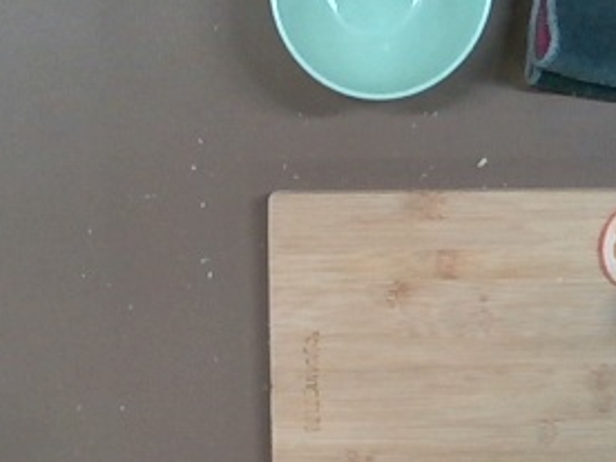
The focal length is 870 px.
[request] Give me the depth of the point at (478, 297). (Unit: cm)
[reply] Its depth is about 54.4 cm.
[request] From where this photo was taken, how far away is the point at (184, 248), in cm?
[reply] I'd estimate 55.1 cm.
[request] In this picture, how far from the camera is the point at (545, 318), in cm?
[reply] I'd estimate 54.6 cm.
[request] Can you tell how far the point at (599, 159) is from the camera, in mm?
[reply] The camera is 545 mm from the point at (599, 159).
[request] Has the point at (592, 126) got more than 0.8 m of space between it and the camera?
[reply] No
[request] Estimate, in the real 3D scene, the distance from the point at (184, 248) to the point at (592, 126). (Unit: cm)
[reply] roughly 26.5 cm
